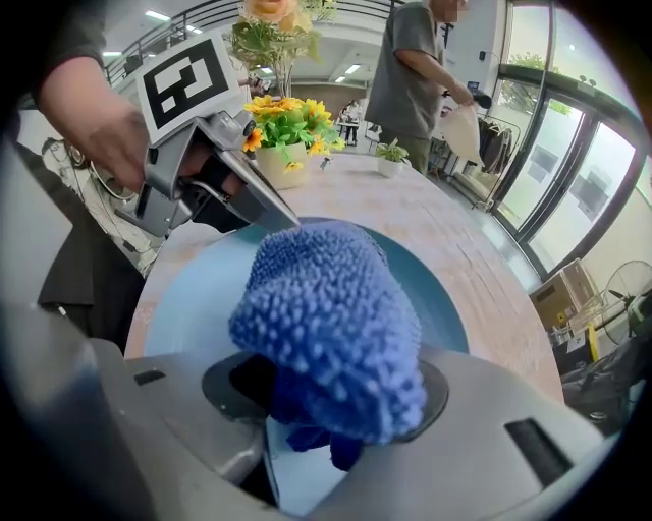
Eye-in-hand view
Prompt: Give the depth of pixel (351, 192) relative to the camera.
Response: About 278mm from the camera.

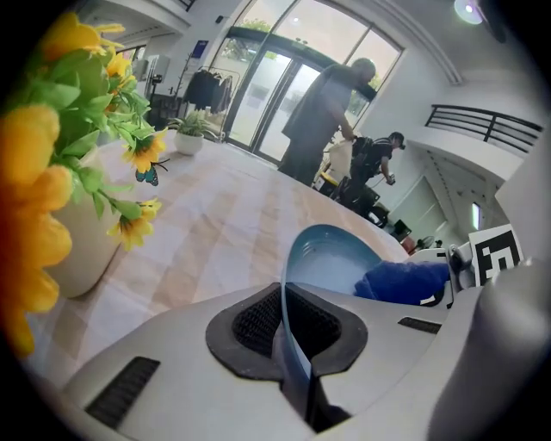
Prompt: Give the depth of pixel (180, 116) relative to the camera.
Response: About 2080mm from the camera.

